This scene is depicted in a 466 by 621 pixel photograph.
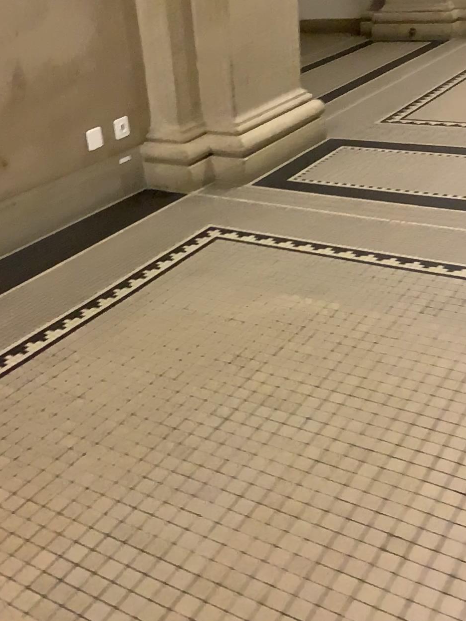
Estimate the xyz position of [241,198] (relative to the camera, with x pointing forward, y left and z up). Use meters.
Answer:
(3.35, -0.04, 0.47)

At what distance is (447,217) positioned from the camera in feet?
9.73

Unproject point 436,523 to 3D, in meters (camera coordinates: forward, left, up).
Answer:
(1.55, -0.39, -0.41)

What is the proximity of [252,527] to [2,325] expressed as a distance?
121 cm

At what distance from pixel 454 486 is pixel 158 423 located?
0.70 m

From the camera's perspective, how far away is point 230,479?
1.73 metres

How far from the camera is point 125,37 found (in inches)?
132

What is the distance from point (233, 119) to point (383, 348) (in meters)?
1.80

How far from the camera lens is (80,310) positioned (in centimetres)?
250

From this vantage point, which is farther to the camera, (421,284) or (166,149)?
(166,149)

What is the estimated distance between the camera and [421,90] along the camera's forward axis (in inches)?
193

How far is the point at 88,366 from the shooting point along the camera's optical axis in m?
2.19

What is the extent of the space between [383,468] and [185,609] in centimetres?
54

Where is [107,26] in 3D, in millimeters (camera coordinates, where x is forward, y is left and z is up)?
(3225, 521, 1173)

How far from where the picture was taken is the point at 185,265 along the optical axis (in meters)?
2.76

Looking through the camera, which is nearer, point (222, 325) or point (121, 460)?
point (121, 460)

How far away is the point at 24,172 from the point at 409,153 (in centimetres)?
181

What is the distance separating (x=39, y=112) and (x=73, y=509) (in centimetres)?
183

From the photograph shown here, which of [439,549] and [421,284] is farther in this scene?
[421,284]

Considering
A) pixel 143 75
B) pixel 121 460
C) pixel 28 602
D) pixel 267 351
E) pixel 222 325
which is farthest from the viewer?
pixel 143 75

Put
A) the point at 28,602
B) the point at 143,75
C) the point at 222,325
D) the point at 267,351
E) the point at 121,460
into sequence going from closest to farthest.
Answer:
1. the point at 28,602
2. the point at 121,460
3. the point at 267,351
4. the point at 222,325
5. the point at 143,75

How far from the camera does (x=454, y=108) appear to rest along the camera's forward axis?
174 inches

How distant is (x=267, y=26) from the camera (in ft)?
11.7
